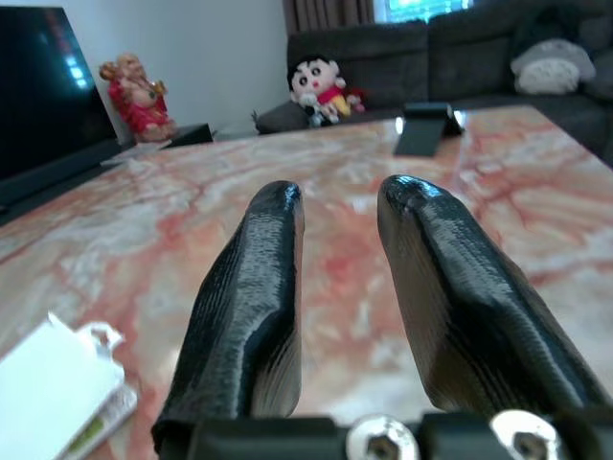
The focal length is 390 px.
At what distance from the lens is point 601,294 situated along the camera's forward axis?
10.35 inches

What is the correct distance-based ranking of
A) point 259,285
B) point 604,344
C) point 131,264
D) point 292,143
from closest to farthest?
point 259,285 → point 604,344 → point 131,264 → point 292,143

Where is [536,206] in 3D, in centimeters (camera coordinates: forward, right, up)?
(38.1, 23.0, 1.8)

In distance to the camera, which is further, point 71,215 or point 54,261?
point 71,215

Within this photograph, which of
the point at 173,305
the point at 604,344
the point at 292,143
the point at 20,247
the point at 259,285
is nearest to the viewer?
the point at 259,285

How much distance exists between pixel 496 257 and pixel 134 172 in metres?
0.868

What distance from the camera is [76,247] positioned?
51.9 cm

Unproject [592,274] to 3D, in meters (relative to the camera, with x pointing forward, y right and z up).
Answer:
(0.281, 0.210, -0.036)

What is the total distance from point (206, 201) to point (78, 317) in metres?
0.250

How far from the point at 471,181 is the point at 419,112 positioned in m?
0.170

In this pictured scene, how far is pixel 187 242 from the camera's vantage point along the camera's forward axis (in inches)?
18.14

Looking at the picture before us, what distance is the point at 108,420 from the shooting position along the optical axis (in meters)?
0.243

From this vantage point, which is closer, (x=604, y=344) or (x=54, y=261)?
(x=604, y=344)

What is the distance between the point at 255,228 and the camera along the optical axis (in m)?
0.070

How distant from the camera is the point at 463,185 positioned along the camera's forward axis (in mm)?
452

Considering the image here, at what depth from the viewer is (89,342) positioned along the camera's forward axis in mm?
284

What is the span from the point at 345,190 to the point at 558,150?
0.907 ft

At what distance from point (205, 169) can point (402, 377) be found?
1.947 ft

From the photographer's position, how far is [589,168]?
435mm

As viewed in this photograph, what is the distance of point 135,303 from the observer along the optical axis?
36.6cm

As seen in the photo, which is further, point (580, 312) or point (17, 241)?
point (17, 241)

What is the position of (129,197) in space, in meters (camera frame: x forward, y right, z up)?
(0.674, -0.298, 0.046)

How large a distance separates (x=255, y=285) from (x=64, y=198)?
83.7 centimetres
